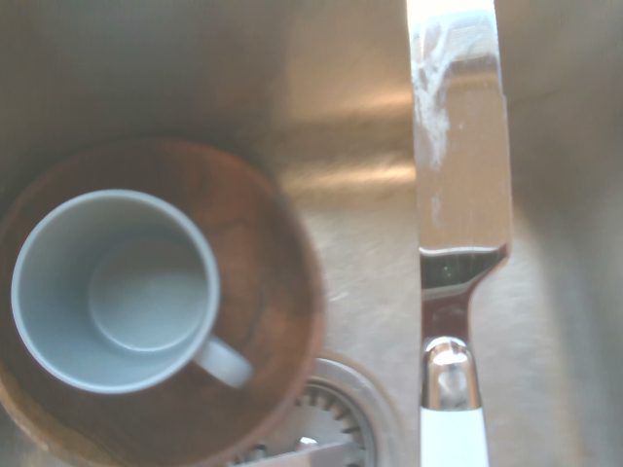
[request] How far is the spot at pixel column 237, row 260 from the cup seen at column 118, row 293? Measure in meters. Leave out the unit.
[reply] 0.068
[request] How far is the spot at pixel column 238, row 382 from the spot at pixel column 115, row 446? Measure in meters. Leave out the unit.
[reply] 0.090
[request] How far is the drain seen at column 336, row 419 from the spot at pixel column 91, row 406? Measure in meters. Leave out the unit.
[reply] 0.142
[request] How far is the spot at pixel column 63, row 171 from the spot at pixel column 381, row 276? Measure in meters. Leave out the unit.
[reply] 0.199
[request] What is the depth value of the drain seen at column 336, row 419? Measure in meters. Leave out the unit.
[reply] 0.362
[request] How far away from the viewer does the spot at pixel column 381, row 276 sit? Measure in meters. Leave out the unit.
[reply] 0.376
